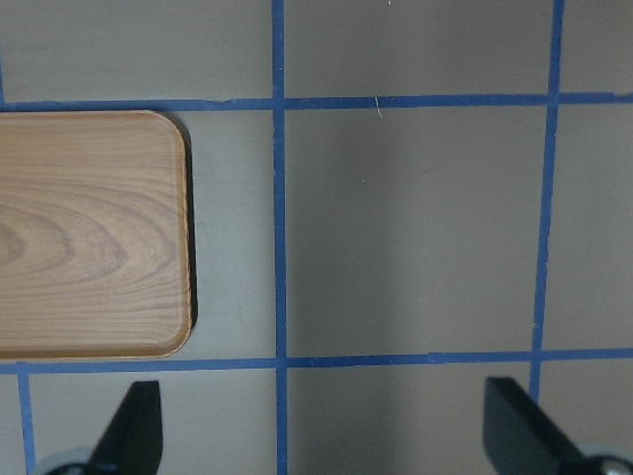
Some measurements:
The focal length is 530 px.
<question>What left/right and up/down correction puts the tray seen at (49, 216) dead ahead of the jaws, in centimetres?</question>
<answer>Go 21.6 centimetres left and 1.1 centimetres up.</answer>
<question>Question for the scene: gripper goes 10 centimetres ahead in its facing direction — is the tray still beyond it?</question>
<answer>yes</answer>
